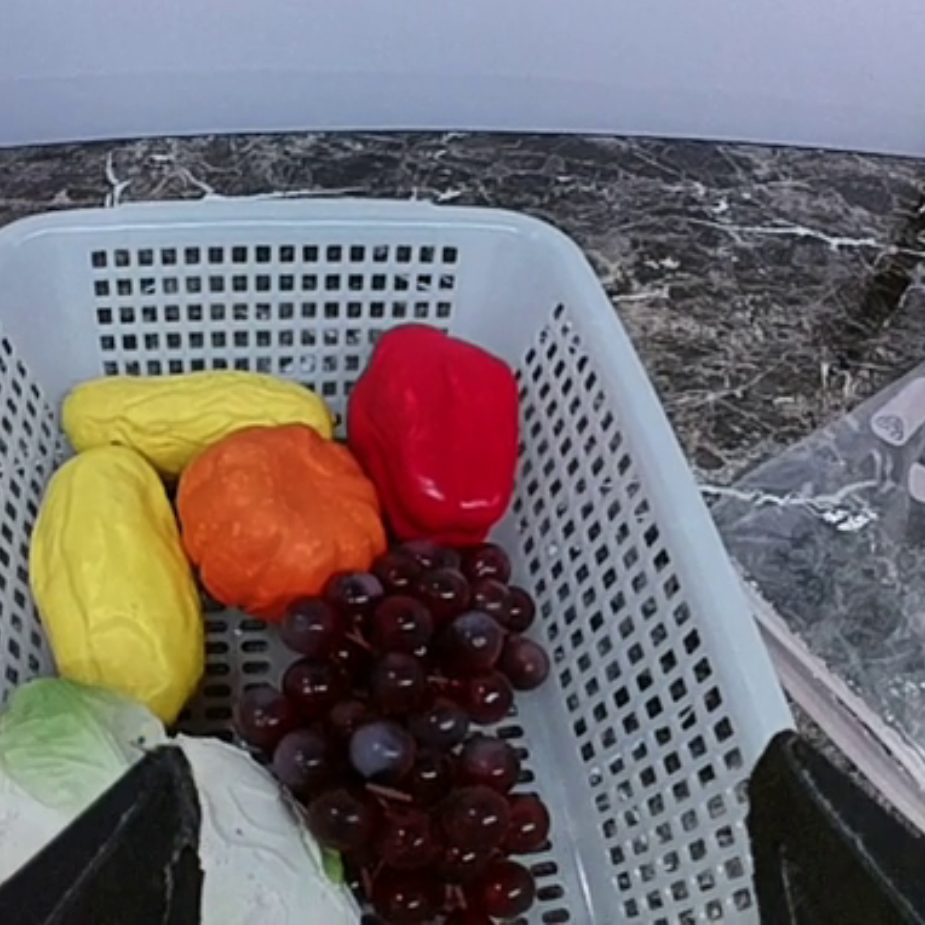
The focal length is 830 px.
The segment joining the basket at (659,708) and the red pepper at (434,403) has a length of 14.7 cm.
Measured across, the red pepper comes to 7.3 cm.
